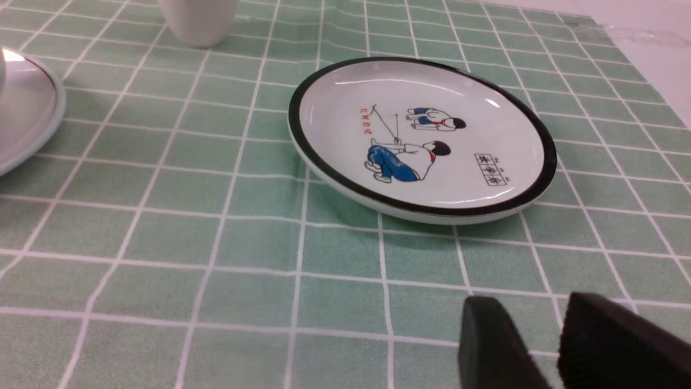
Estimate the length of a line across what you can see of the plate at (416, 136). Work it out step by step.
Real span: about 18.8 cm
Opposite edges: (289, 110), (554, 172)
Span in the image = sqrt((554 - 289)^2 + (172 - 110)^2) = 272 px
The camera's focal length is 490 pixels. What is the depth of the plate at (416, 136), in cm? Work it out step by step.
Depth = focal length * real span / span in the image = 490 * 18.8 / 272 = 33.9 cm
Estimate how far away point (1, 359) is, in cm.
21.5
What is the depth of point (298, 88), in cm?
36.4
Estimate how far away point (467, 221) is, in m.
0.293
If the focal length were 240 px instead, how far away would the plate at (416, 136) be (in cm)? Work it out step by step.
Depth = focal length * real span / span in the image = 240 * 18.8 / 272 = 16.6 cm
